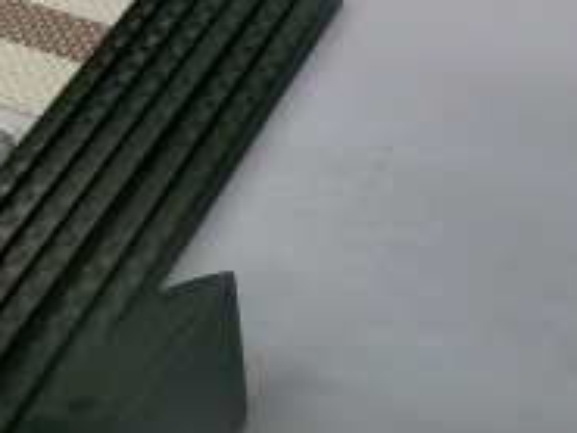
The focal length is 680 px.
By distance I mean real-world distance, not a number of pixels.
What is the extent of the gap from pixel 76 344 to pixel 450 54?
88mm

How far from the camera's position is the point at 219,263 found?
0.394 ft

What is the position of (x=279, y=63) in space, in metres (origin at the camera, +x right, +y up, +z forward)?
(-0.001, 0.029, 0.136)

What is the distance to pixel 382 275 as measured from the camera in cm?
11.3

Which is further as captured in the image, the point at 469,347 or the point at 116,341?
the point at 469,347

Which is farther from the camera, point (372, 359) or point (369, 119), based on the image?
point (369, 119)

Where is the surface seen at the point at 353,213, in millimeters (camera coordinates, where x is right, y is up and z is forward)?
(12, 1, 121)

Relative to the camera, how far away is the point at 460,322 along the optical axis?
106mm

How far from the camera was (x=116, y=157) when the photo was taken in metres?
0.13

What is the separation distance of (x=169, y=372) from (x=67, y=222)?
0.06 m

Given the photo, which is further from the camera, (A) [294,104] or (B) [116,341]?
(A) [294,104]

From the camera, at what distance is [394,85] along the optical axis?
0.14 metres

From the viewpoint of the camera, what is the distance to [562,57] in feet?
0.43

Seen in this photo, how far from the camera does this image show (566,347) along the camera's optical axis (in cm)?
10.0

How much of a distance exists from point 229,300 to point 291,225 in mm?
36

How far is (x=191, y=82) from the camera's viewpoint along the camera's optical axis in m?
0.14

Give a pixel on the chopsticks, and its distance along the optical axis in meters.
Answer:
(129, 163), 0.129 meters

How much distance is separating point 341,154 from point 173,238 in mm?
34
